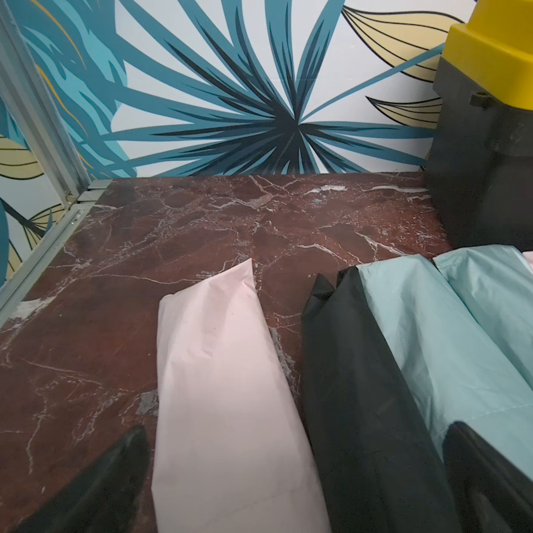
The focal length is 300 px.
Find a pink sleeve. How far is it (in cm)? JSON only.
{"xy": [223, 370], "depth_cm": 18.8}
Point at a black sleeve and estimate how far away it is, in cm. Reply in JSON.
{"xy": [356, 370], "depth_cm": 16.1}
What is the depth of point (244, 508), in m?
0.139
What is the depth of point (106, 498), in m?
0.074
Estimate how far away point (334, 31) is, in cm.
34.4
